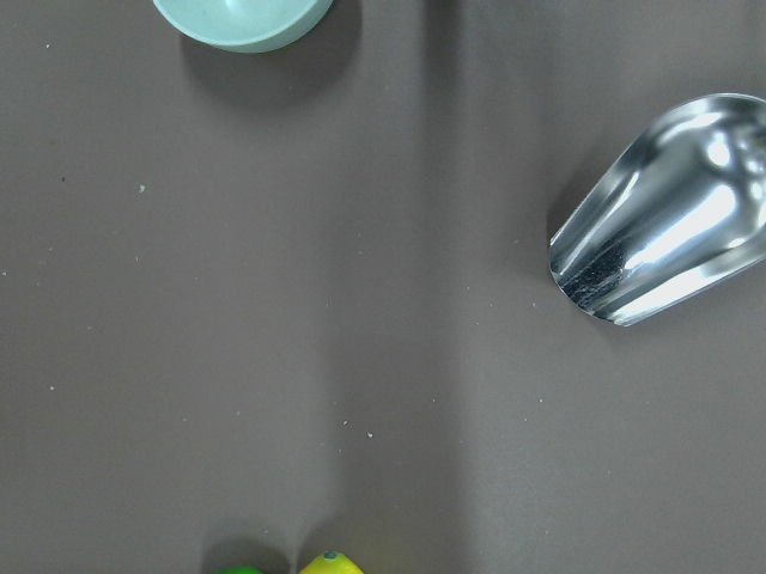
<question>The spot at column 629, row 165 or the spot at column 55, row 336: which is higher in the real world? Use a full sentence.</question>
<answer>The one that's higher is the spot at column 629, row 165.</answer>
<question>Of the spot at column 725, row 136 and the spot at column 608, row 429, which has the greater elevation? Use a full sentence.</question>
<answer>Of the spot at column 725, row 136 and the spot at column 608, row 429, the spot at column 725, row 136 is higher.</answer>
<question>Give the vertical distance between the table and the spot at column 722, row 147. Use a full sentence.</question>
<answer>Relative to the table, the height of the spot at column 722, row 147 is 1.0 in.</answer>
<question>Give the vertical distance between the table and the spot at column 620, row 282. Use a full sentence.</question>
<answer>Relative to the table, the height of the spot at column 620, row 282 is 0.6 in.</answer>
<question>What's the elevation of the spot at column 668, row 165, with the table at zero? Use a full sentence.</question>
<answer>The spot at column 668, row 165 is 1.0 in above the table.</answer>
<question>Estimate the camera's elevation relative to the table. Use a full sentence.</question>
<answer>The camera is 14.7 in above the table.</answer>
